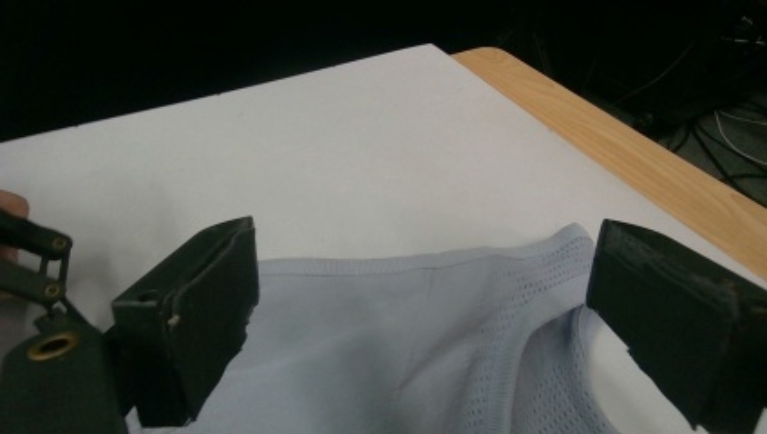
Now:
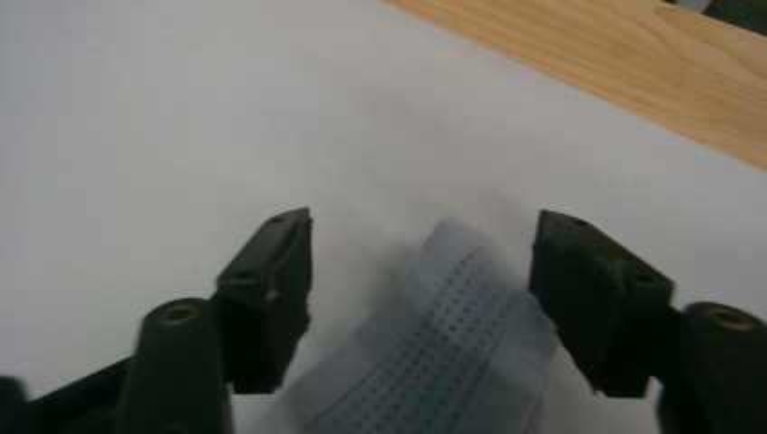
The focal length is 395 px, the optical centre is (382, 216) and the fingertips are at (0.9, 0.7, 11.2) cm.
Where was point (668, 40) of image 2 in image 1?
[734, 213]
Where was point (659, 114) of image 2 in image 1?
[716, 245]
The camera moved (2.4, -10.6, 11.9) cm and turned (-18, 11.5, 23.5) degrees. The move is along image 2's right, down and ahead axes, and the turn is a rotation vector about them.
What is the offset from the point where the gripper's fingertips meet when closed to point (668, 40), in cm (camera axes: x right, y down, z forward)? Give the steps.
Same point in image 1: (734, 213)
Lens distortion: small
Without the rotation = (734, 213) rotated by (18, -11.5, -23.5) degrees = (588, -26)
Parallax in x = 588 − 668 = -80 px
Pixels from centre = 588 − 382 = 206 px
Depth = (focal length × move right − pixels from centre × move ahead) ÷ parallax = (395 × 2.4 − 206 × 11.9) ÷ (-80) = (948 − 2451.4) ÷ (-80) = -1503.4 ÷ (-80) = 18.8 cm
Right of the camera ≈ 13.8 cm
Down from the camera ≈ -8.5 cm
From the fingertips = (right, down, depth) − fingertips = (13.8, -8.5, 18.8) − (0.9, 0.7, 11.2) = (12.9, -9.2, 7.6) cm
Between the fingers? no
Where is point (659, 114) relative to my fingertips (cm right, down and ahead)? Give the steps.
Same point in image 1: (716, 245)
Lens distortion: small
Without the rotation = (716, 245) rotated by (18, -11.5, -23.5) degrees = (580, 12)
Parallax in y = 12 − 114 = -102 px
Pixels from centre = 12 − 216 = -204 px
Depth = (focal length × move down − pixels from centre × move ahead) ÷ parallax = (395 × (-10.6) − (-204) × 11.9) ÷ (-102) = (-4187 − (-2427.6)) ÷ (-102) = -1759.4 ÷ (-102) = 17.2 cm
Right of the camera ≈ 12.2 cm
Down from the camera ≈ -4.5 cm
From the fingertips = (right, down, depth) − fingertips = (12.2, -4.5, 17.2) − (0.9, 0.7, 11.2) = (11.3, -5.2, 6.0) cm
Between the fingers? no
